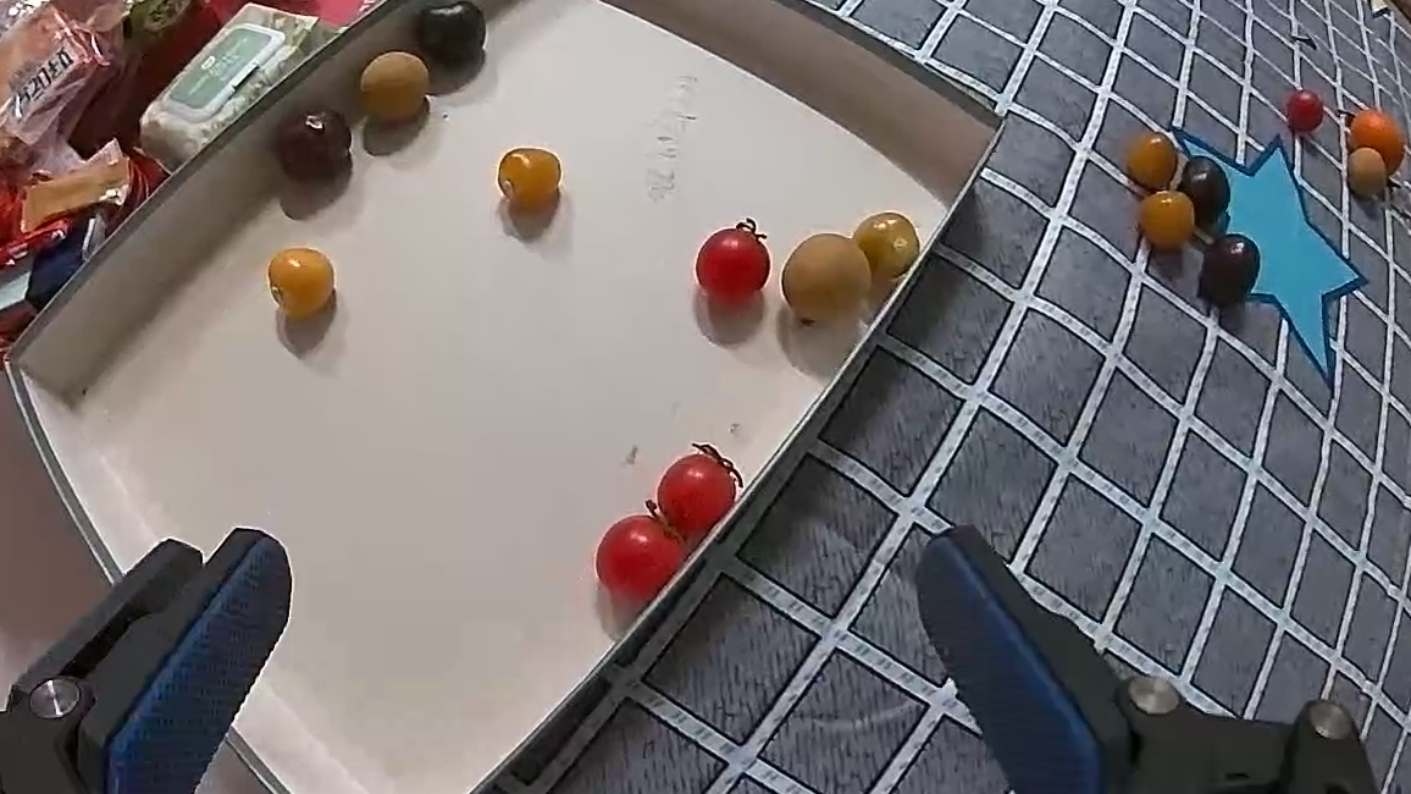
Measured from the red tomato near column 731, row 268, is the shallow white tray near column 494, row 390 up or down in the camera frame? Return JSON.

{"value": "down"}

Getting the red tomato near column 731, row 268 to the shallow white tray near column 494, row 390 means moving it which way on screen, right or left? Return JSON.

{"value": "left"}

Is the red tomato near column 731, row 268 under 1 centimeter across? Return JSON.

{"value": false}

